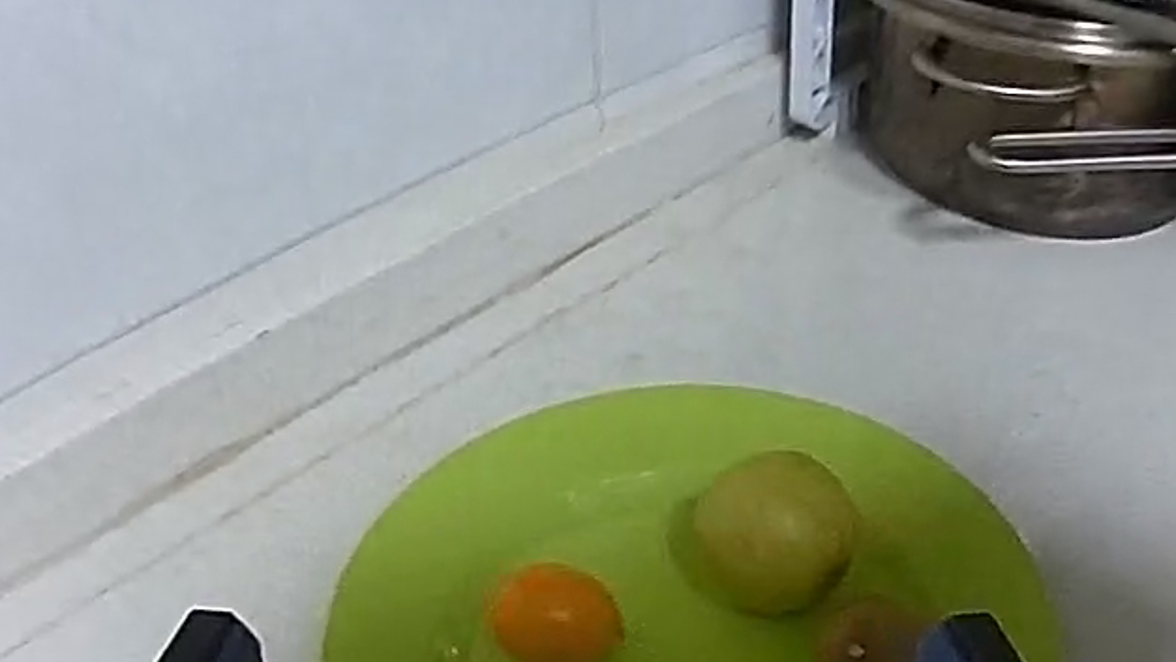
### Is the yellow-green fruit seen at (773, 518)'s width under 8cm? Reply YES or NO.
YES

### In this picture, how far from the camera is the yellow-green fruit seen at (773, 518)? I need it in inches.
Approximately 13.2in

